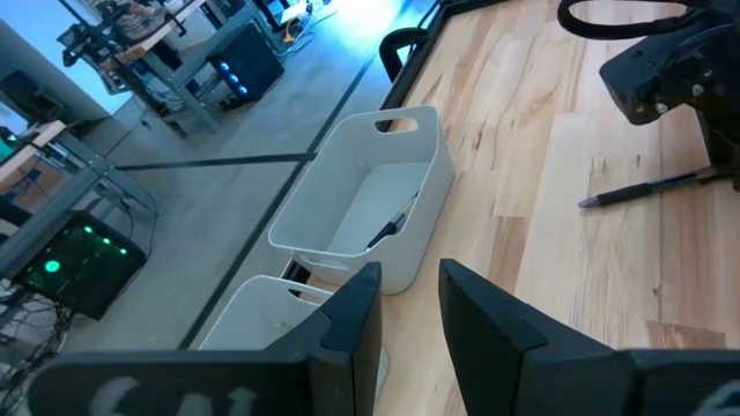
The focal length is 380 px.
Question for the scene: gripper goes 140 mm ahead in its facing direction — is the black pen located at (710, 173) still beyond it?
yes
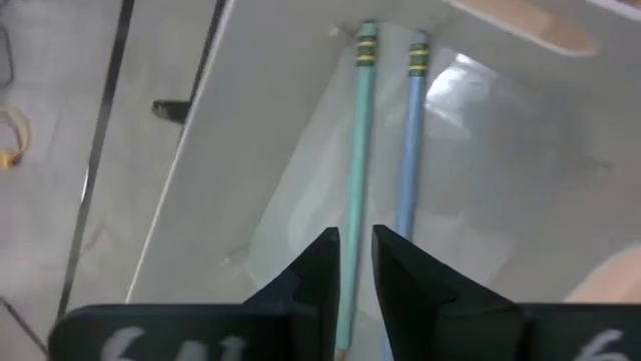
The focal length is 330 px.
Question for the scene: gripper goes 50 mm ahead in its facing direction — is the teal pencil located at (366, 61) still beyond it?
yes
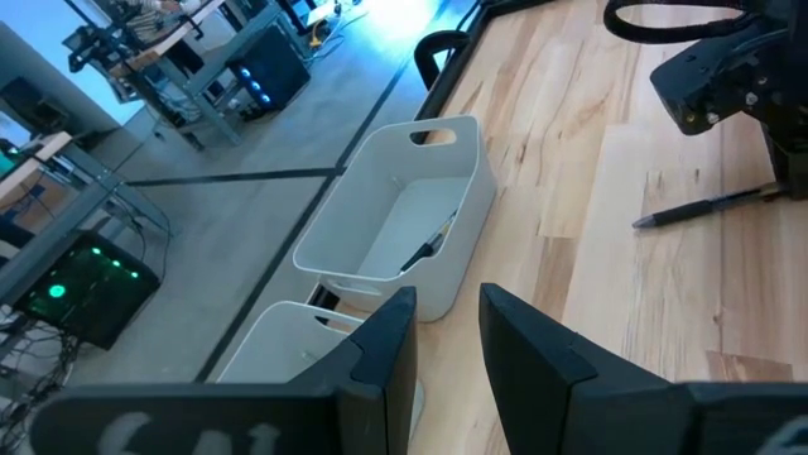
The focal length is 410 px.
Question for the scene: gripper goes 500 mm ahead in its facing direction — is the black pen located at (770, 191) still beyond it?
no
